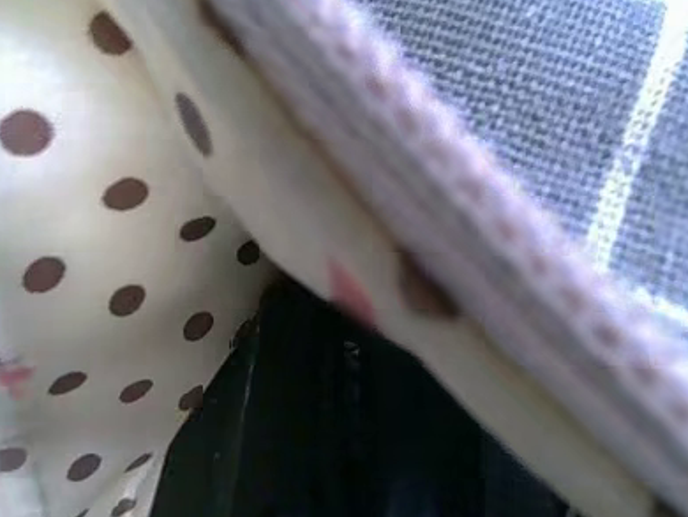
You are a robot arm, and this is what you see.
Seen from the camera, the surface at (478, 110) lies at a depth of 52 mm.
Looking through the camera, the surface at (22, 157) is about 62 mm away.
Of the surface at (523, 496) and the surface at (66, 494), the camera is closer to the surface at (523, 496).
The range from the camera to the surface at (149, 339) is 78 mm.
